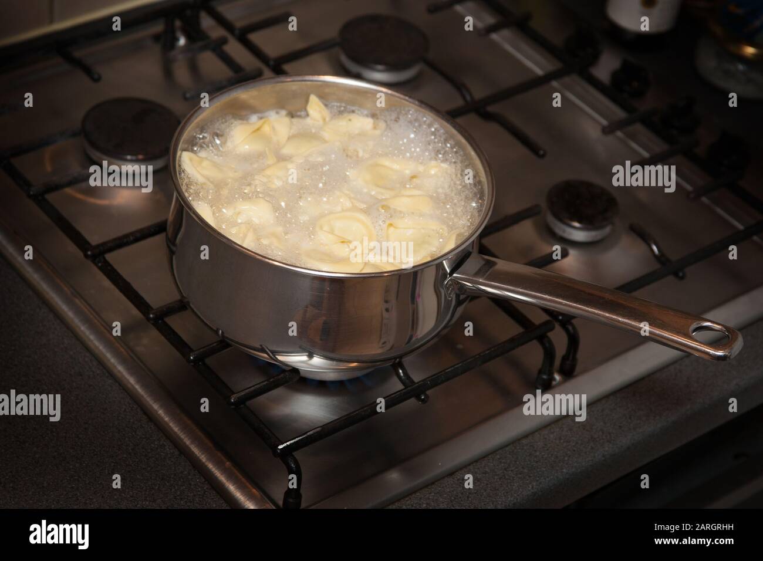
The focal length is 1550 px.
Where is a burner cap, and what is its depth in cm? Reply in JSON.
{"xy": [129, 132], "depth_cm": 106.7}
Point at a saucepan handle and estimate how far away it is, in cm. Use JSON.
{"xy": [592, 304], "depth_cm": 86.8}
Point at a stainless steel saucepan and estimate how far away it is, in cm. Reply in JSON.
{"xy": [373, 301], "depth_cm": 85.5}
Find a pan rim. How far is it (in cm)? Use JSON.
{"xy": [350, 84], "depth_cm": 98.3}
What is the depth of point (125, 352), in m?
0.95
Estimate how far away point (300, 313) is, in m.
0.85
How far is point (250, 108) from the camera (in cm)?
98.4
